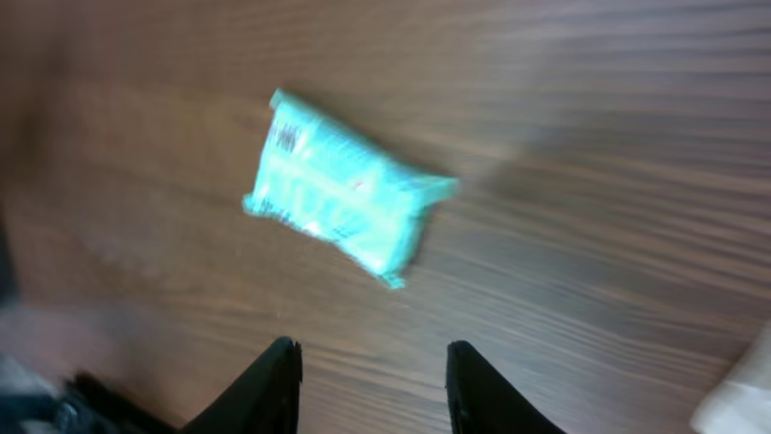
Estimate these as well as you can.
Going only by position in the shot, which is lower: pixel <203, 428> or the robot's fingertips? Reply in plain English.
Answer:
In the shot, pixel <203, 428> appears lower than the robot's fingertips.
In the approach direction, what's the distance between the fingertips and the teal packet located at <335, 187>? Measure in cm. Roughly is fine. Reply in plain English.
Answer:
The teal packet located at <335, 187>: 13 cm.
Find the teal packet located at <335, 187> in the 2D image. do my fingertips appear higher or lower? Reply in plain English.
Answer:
In the 2D image, the fingertips appear lower than the teal packet located at <335, 187>.
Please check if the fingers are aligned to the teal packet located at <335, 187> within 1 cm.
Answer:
No.
